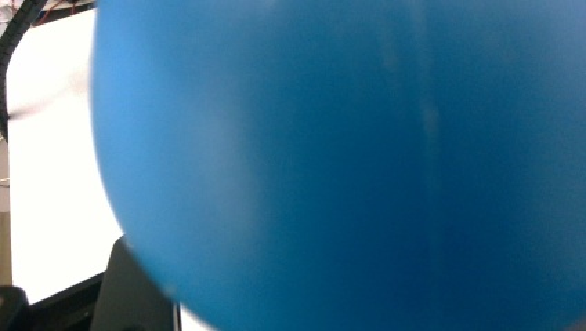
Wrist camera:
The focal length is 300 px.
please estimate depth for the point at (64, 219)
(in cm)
21.2

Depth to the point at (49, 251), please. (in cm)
19.7

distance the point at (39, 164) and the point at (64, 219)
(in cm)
7.5

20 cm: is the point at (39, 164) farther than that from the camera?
yes

